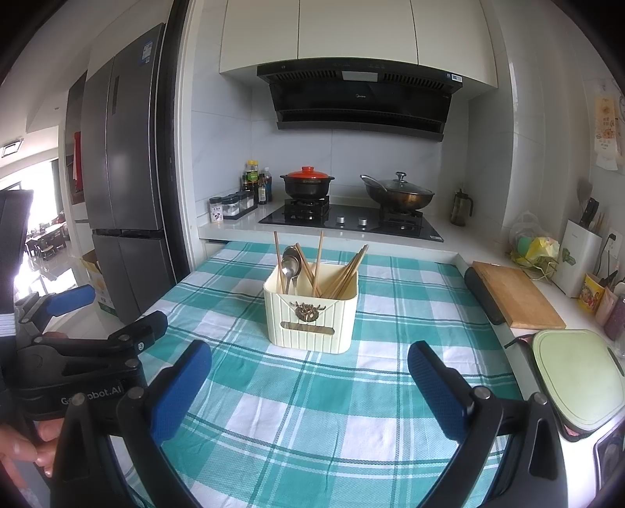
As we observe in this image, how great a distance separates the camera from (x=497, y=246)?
30.24 inches

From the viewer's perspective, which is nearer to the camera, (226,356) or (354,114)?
(226,356)

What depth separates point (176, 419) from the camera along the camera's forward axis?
2.87 inches

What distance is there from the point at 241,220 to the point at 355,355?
2.606 ft

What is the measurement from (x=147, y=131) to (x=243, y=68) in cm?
51.4

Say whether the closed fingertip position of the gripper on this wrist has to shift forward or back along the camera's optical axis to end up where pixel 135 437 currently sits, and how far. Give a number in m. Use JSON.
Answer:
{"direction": "back", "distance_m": 0.083}

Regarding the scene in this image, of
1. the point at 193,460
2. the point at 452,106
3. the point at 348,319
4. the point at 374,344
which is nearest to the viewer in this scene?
the point at 193,460

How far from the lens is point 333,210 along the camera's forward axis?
1.166 m

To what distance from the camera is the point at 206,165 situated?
0.921m

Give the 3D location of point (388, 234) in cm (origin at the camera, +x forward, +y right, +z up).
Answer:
(87.8, 30.7, 13.7)

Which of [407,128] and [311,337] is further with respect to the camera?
[407,128]

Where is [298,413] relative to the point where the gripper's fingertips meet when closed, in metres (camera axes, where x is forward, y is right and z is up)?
(0.192, -0.016, -0.182)

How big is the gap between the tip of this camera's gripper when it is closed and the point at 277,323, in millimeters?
308

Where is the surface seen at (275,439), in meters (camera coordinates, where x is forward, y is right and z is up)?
(0.278, -0.047, -0.240)

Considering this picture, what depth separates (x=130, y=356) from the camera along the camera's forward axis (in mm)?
93

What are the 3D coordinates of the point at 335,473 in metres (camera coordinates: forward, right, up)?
(0.232, 0.035, -0.267)

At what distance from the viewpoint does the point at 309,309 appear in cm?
39.4

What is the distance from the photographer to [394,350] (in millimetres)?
438

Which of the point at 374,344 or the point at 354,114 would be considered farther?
the point at 354,114

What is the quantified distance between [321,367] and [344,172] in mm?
1135

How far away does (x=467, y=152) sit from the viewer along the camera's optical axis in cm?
101.7

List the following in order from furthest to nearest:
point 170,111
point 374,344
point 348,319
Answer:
point 170,111, point 374,344, point 348,319

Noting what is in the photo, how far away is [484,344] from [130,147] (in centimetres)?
147.5

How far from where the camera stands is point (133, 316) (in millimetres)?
1329

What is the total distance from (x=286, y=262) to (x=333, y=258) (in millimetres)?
335

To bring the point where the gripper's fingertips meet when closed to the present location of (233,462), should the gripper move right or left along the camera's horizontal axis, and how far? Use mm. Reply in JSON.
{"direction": "left", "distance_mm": 104}

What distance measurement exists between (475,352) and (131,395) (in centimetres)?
56.5
